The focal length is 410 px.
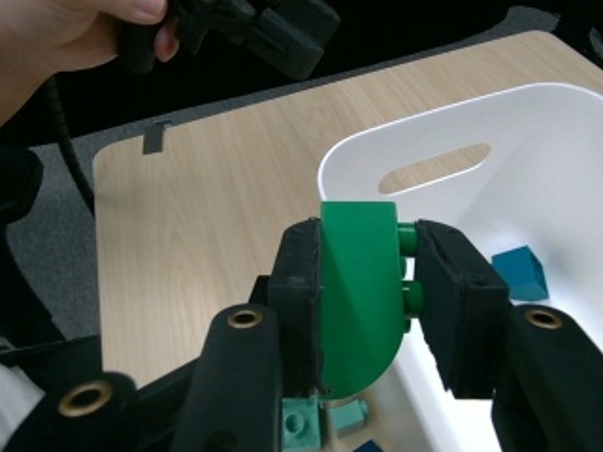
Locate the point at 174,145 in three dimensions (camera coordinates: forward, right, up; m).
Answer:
(0.458, -0.138, 0.088)

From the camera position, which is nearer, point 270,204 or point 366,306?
point 366,306

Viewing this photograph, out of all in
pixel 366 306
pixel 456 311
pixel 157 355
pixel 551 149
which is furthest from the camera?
pixel 157 355

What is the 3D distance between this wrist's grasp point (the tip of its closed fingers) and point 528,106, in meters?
0.20

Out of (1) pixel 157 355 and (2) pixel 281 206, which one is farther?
(2) pixel 281 206

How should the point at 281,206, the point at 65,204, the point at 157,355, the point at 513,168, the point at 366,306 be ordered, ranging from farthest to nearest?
the point at 65,204 > the point at 281,206 > the point at 157,355 > the point at 513,168 > the point at 366,306

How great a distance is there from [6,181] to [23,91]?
114 millimetres

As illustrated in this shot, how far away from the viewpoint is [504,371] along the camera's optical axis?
71mm

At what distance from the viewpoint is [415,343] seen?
297mm

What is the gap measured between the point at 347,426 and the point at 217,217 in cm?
22.2

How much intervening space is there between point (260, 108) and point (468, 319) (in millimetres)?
446

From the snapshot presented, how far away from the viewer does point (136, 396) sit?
64 mm

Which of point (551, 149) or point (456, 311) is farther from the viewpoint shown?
point (551, 149)

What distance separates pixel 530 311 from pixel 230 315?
5.2cm

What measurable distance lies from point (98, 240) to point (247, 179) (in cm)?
14.8

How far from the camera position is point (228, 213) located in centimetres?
39.4

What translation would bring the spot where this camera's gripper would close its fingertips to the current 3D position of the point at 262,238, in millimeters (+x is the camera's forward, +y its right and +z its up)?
(262, -52, -5)

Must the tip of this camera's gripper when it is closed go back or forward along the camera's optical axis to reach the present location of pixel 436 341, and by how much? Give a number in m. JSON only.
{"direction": "back", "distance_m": 0.027}

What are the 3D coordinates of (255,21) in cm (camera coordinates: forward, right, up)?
(22.8, -2.5, 11.3)

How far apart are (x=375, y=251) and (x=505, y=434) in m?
0.05

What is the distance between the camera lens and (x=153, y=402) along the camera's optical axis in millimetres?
66

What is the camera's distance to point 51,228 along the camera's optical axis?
4.019 feet

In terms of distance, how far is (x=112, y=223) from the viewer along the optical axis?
0.40 m

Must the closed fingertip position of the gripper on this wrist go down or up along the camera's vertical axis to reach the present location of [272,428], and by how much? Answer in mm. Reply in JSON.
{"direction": "down", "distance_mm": 17}

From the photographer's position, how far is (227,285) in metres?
0.35

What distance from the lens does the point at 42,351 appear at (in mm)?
431

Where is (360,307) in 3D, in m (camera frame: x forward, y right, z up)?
(0.095, 0.014, -0.019)
